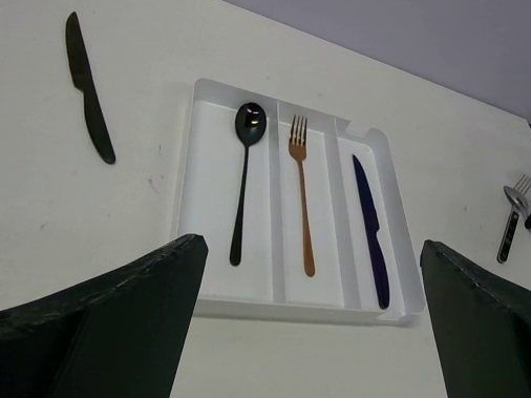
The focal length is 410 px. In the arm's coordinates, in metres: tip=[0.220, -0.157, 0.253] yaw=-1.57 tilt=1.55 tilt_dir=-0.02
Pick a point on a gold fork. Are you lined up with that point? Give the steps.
Gold fork: at (298, 130)
Where the gripper would land if lowered straight down: (169, 390)
Error right in the picture ≈ 0.083 m
Error up in the picture ≈ 0.318 m
Picture right, in the arm's axes = (cos(yaw), sin(yaw)) = (cos(-1.57), sin(-1.57)) = (0.001, -1.000)
Picture up, in the arm's axes = (-sin(yaw), cos(yaw)) = (1.000, 0.001)
Move = error right × picture right + error up × picture up = 0.083 × (0.001, -1.000) + 0.318 × (1.000, 0.001) = (0.318, -0.083) m
Goal = tip + move = (0.220, -0.157) + (0.318, -0.083) = (0.538, -0.240) m
Length of the move = √(0.318² + (-0.083)²) = 0.329 m
Lined up (within 0.02 m)? 0.329 ≥ 0.02, so no
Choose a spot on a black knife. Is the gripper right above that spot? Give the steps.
Black knife: at (79, 64)
Where the gripper would land if lowered straight down: (169, 390)
Error right in the picture ≈ -0.170 m
Error up in the picture ≈ 0.305 m
Picture right, in the arm's axes = (cos(yaw), sin(yaw)) = (cos(-1.57), sin(-1.57)) = (0.001, -1.000)
Picture up, in the arm's axes = (-sin(yaw), cos(yaw)) = (1.000, 0.001)
Move = error right × picture right + error up × picture up = -0.170 × (0.001, -1.000) + 0.305 × (1.000, 0.001) = (0.305, 0.170) m
Goal = tip + move = (0.220, -0.157) + (0.305, 0.170) = (0.525, 0.013) m
Length of the move = √(0.305² + 0.170²) = 0.349 m
Lined up (within 0.02 m)? 0.349 ≥ 0.02, so no
